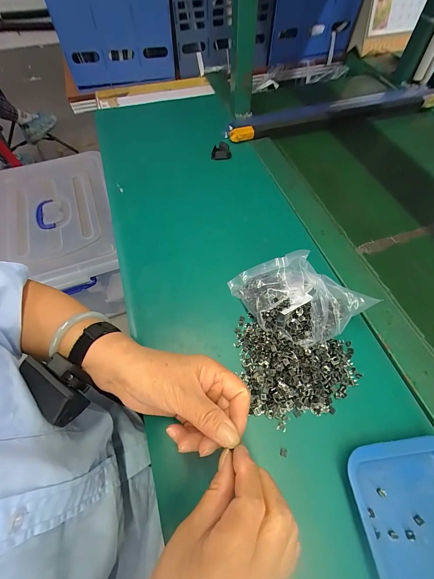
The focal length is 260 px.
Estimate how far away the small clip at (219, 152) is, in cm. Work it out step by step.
Edge pixels: (210, 154), (231, 154)
Real size ~ 4.2 cm
Size in pixels = 231 - 210 = 21 px
Distance = focal length * real size / size in pixels = 260 * 4.2 / 21 = 52.0 cm
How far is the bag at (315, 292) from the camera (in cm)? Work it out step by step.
Edge pixels: (228, 282), (379, 301)
Real size ~ 19.0 cm
Size in pixels = sqrt((379 - 228)**2 + (301 - 282)**2) = 152 px
Distance = focal length * real size / size in pixels = 260 * 19.0 / 152 = 32.5 cm
